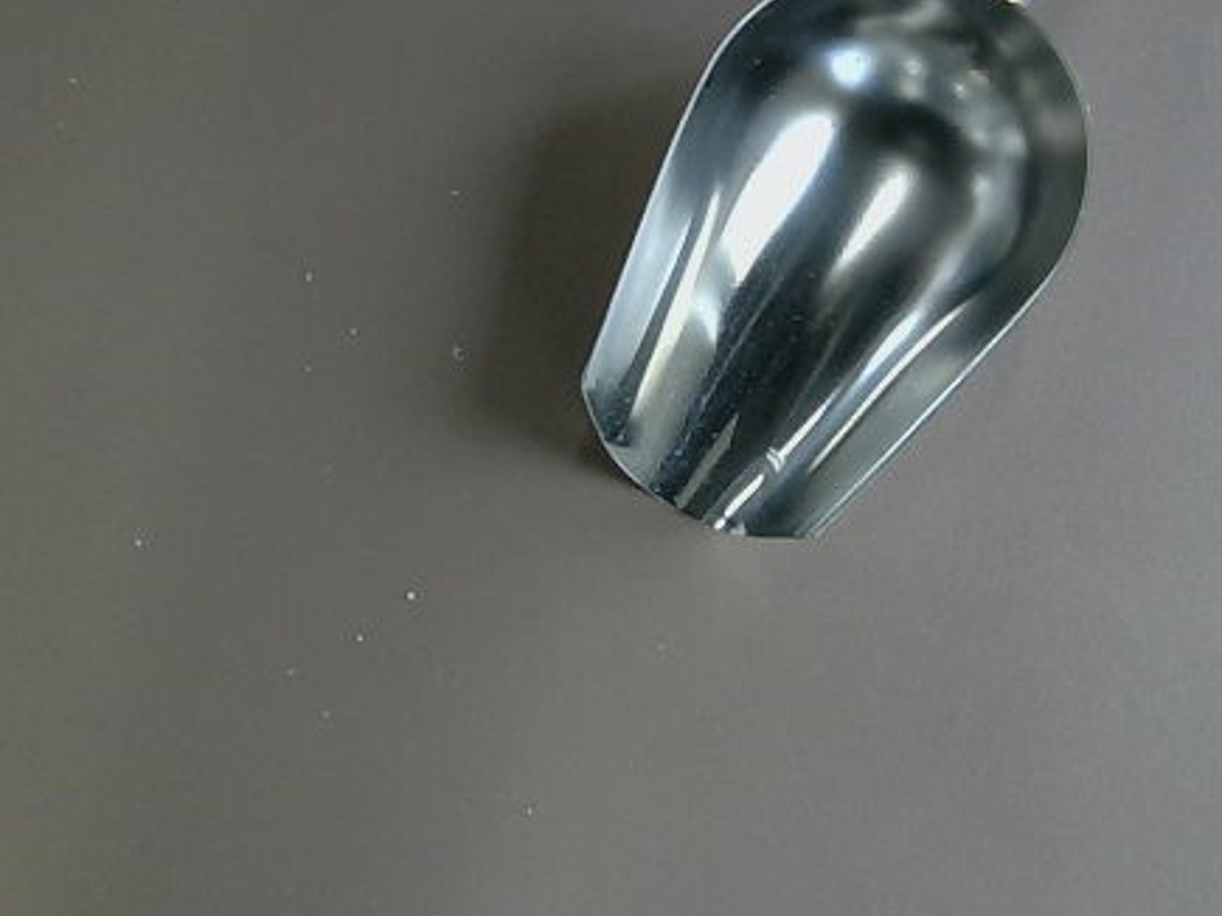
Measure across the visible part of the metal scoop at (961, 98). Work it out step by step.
Actual span ≈ 8.6 cm
Edge pixels: (766, 1), (1083, 160)
Span in the image = sqrt((1083 - 766)^2 + (160 - 1)^2) = 355 px
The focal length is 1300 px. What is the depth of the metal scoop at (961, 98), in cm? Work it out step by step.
Depth = focal length * actual span / span in the image = 1300 * 8.6 / 355 = 31.5 cm
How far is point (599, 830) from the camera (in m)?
0.329
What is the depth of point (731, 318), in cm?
32.7
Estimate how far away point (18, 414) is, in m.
0.335
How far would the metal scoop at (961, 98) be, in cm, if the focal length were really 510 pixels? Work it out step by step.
Depth = focal length * actual span / span in the image = 510 * 8.6 / 355 = 12.4 cm
